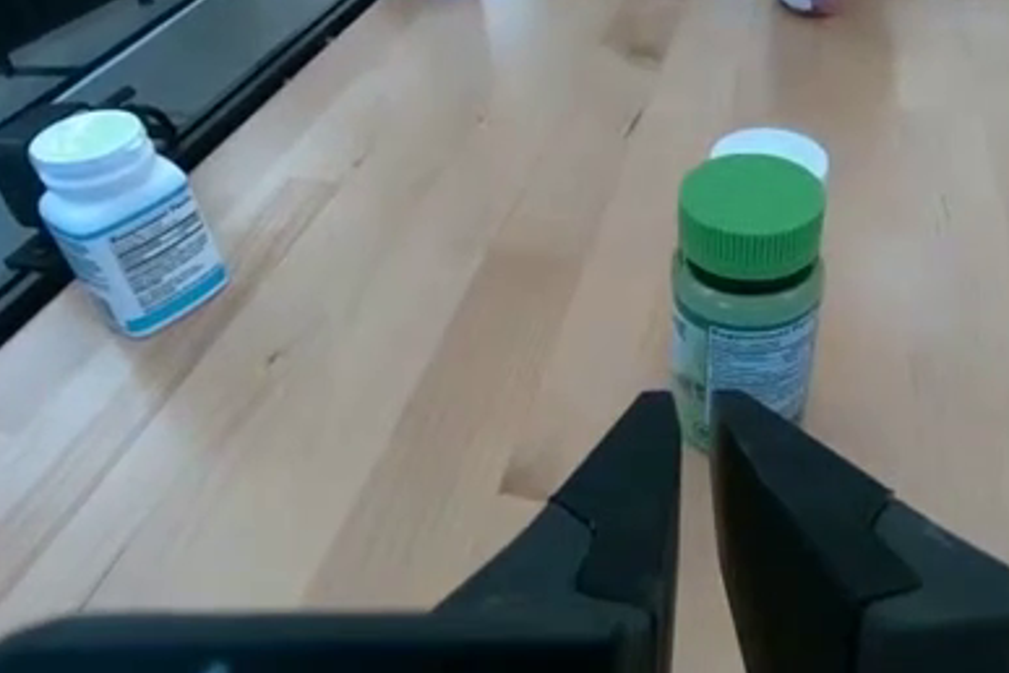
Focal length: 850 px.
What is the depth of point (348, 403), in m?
0.322
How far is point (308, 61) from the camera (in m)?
0.569
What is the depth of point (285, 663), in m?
0.034
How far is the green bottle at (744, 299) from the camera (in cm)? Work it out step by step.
Physical size: about 4.5 cm
Opposite edges: (670, 297), (818, 302)
Size in pixels = sqrt((818 - 670)^2 + (302 - 297)^2) = 148 px
Depth = focal length * physical size / size in pixels = 850 * 4.5 / 148 = 25.8 cm
